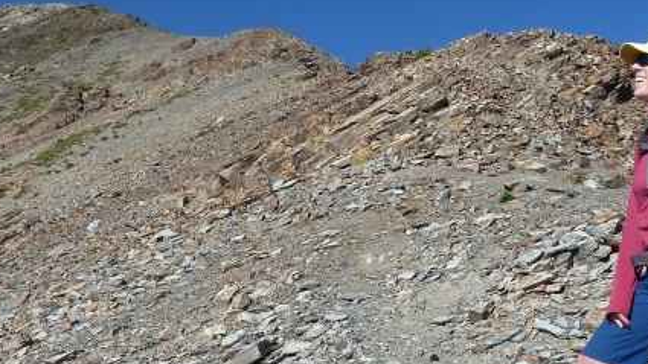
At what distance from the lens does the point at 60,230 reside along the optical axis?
16.5 meters

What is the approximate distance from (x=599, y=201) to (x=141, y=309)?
6595mm

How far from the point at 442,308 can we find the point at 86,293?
6.62m

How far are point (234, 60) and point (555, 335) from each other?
105 feet

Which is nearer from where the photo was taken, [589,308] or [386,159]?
[589,308]

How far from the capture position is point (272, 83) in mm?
28658

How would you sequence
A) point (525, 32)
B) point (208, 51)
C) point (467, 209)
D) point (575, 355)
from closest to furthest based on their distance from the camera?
point (575, 355) < point (467, 209) < point (525, 32) < point (208, 51)

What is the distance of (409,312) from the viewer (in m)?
7.70

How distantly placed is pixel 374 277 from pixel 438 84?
26.8 ft

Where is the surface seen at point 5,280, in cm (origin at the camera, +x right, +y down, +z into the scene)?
(-626, 196, 1391)

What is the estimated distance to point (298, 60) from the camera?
33977 mm

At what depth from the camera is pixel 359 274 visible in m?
9.14

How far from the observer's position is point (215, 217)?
44.5 feet

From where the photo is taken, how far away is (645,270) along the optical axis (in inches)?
153

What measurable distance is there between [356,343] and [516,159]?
6.25m

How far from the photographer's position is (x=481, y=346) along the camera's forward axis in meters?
6.44

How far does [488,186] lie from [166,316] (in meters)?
5.19

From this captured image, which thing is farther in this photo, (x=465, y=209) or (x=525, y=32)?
(x=525, y=32)

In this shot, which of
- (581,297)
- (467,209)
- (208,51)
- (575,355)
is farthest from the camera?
(208,51)

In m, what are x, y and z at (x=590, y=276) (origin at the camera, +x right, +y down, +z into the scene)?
(2.78, 0.98, 7.21)

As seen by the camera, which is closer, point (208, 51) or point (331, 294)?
point (331, 294)

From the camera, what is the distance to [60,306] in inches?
449

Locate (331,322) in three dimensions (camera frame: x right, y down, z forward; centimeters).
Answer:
(9, 155, 765)
